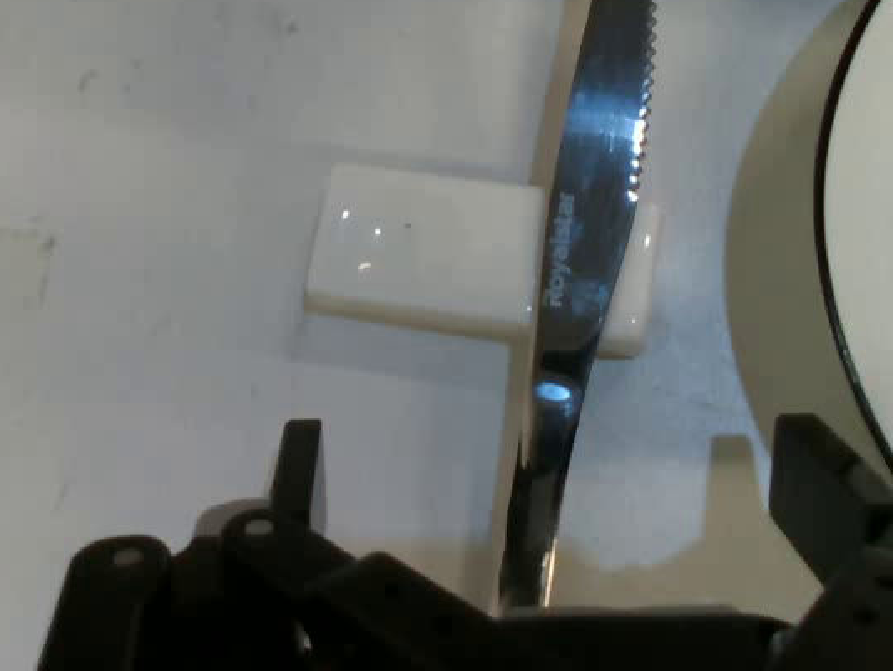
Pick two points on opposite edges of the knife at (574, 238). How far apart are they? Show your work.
True size ~ 1.6 cm
Edge pixels: (546, 235), (625, 246)
Size in pixels = sqrt((625 - 546)**2 + (246 - 235)**2) = 80 px
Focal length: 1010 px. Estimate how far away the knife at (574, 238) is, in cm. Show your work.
Distance from the camera = focal length * true size / size in pixels = 1010 * 1.6 / 80 = 20.2 cm
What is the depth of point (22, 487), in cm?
23.9
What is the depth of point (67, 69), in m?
0.258
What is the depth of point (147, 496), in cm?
23.4
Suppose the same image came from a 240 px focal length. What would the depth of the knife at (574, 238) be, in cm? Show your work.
Distance from the camera = focal length * true size / size in pixels = 240 * 1.6 / 80 = 4.8 cm
